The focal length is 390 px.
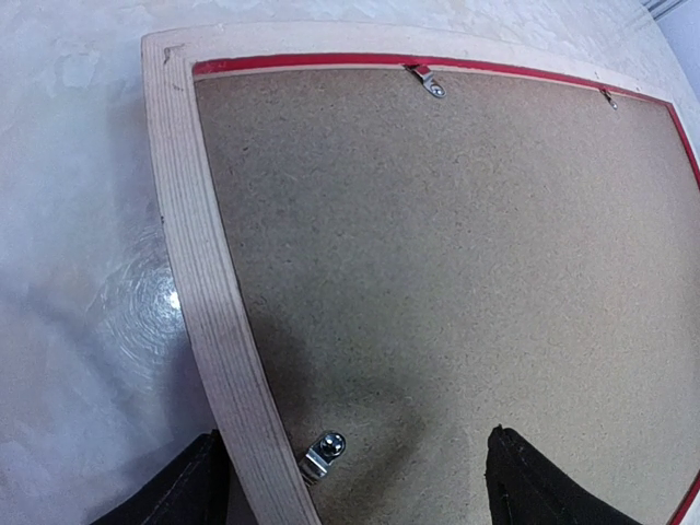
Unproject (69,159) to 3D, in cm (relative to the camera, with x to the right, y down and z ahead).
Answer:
(-8.7, -3.2, 9.5)

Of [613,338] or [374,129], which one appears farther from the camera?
[613,338]

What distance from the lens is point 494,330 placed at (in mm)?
126

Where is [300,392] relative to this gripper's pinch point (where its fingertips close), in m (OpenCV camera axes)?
(-0.015, -0.017, 0.004)

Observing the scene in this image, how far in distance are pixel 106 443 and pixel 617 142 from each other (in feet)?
0.946

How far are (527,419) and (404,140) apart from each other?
0.110 meters

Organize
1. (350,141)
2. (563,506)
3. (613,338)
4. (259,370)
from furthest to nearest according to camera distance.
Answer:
1. (613,338)
2. (350,141)
3. (259,370)
4. (563,506)

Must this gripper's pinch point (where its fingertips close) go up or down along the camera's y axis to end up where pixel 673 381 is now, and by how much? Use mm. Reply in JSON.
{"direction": "down", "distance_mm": 24}

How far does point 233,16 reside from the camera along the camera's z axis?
12.6cm

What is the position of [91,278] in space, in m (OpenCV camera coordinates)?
(-0.074, 0.004, 0.093)

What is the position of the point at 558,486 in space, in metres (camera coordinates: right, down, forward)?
(0.041, 0.045, 0.061)

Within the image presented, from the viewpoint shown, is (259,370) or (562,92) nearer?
(259,370)

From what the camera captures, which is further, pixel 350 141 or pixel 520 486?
pixel 350 141

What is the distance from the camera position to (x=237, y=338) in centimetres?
8.6

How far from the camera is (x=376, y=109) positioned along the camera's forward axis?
126 millimetres

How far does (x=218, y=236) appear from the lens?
89 mm

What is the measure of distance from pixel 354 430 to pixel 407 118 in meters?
0.104

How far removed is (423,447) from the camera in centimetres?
10.8

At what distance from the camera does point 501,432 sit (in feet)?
0.286

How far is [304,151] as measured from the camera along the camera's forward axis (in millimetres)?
112

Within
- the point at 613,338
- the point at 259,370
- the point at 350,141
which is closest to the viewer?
the point at 259,370

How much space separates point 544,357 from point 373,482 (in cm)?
8.0

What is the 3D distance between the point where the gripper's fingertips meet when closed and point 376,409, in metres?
0.015

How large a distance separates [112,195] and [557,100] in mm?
208

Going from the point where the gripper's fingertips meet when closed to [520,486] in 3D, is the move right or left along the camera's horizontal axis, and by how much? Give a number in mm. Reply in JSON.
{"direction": "right", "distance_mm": 37}

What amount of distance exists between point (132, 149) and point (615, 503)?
261 mm

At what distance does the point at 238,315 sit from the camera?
87 mm
